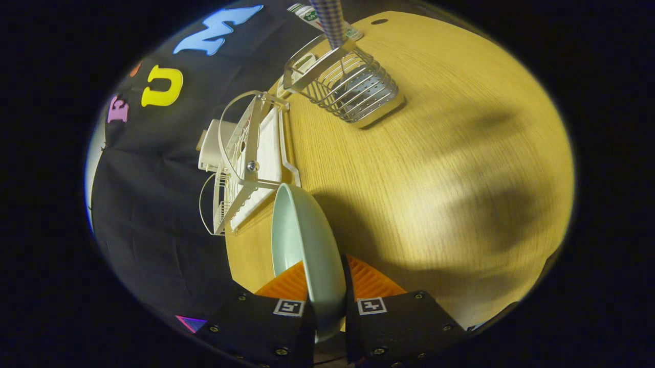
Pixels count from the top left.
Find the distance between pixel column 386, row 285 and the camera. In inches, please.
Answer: 3.2in
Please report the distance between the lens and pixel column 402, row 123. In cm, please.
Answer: 13.7cm
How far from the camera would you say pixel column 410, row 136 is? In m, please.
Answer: 0.131m
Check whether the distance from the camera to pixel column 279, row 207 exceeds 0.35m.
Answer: No
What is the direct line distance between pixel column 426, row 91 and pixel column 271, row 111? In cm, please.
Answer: 32.6cm
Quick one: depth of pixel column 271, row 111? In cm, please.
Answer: 32.6cm
